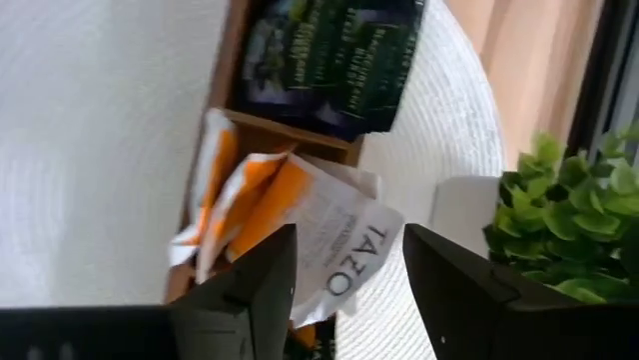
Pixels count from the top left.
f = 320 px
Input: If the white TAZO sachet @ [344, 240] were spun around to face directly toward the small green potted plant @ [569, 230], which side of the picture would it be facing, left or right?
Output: right
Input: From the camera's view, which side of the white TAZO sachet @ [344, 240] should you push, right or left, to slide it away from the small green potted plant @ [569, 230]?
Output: right
